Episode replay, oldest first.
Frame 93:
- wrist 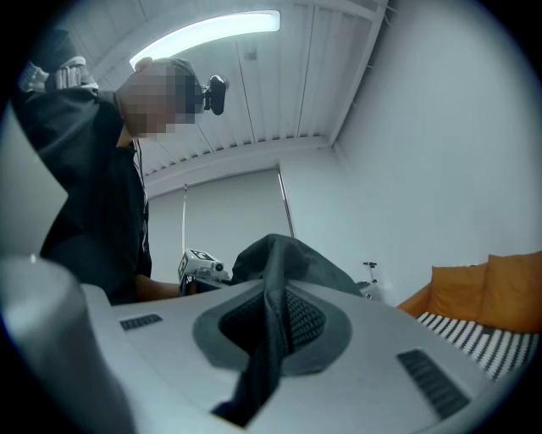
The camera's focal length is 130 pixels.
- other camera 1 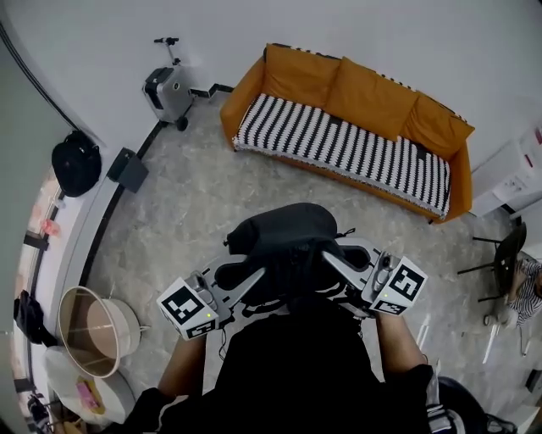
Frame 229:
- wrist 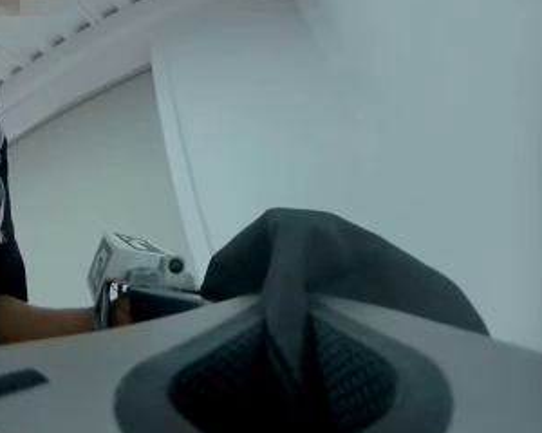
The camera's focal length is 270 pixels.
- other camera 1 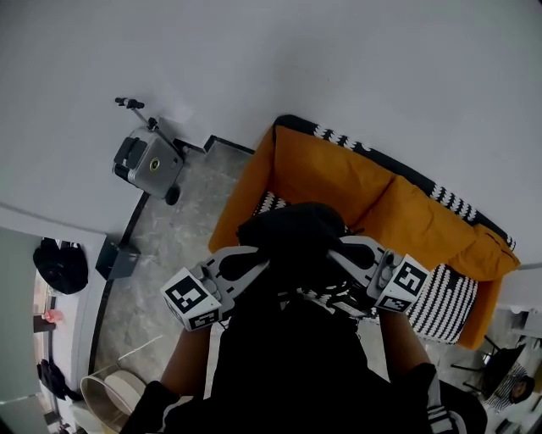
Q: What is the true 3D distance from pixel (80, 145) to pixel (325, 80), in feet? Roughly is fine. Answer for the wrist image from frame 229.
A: The distance is about 6 feet.
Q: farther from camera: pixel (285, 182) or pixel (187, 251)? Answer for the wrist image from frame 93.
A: It would be pixel (285, 182).
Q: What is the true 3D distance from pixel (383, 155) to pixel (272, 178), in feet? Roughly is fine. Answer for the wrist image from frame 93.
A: About 5 feet apart.
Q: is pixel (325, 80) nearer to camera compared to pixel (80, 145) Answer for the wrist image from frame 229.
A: yes
